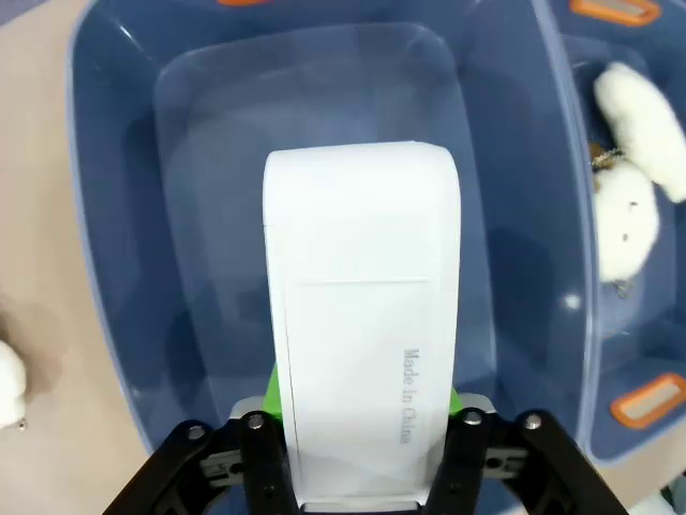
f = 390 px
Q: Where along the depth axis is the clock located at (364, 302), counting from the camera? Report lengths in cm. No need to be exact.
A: 9 centimeters.
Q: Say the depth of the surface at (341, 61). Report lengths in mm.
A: 201 millimeters.
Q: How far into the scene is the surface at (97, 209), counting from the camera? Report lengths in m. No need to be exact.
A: 0.13 meters.
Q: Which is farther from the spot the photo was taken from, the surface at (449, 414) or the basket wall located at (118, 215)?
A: The basket wall located at (118, 215).
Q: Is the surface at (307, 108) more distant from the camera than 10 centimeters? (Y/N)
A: Y.
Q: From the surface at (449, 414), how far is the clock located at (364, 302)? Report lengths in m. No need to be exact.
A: 0.05 meters.
